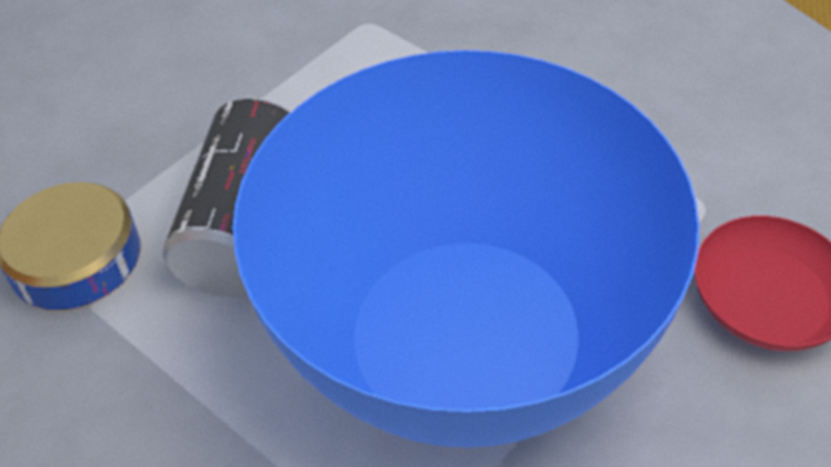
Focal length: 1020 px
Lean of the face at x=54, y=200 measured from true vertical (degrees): 90 deg
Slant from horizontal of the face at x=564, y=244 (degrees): 57 deg
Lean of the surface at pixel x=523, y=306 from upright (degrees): 90 deg
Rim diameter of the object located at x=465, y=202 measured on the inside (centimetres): 24.0cm
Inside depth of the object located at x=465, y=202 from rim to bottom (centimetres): 12.3cm
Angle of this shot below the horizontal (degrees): 52 deg
